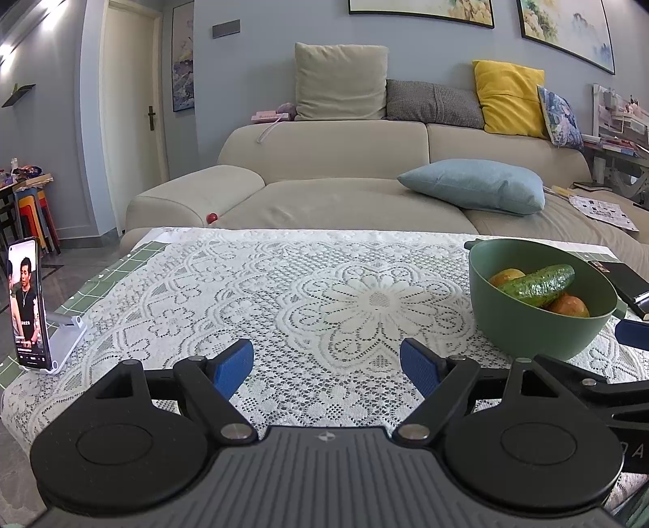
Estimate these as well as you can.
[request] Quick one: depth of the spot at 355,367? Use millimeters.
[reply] Approximately 285 mm.
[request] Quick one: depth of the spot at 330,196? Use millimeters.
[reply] Approximately 868 mm.
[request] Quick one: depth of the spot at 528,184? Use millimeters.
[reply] Approximately 688 mm.
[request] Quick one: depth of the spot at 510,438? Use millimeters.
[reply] Approximately 51 mm.
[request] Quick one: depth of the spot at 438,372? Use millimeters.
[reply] Approximately 98 mm.
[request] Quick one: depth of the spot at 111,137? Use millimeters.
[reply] Approximately 1843 mm.
